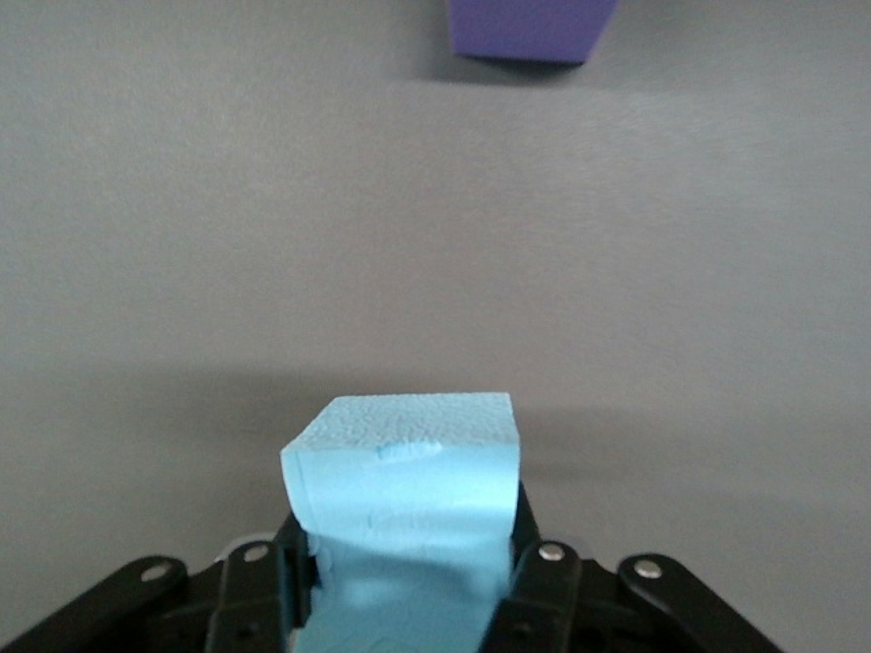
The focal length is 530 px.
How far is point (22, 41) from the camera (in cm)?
25.3
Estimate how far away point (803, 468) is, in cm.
25.1
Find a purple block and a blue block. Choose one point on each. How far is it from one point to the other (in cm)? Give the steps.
Purple block: at (531, 29), depth ≈ 21.1 cm
Blue block: at (404, 524), depth ≈ 12.5 cm
Offset in the image plane ≈ 17.4 cm
Depth offset = 21.1 - 12.5 = 8.6 cm
Total distance = √(offset in the image plane² + depth offset²) = √(17.4² + 8.6²) = 19.4 cm
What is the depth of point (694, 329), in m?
0.248
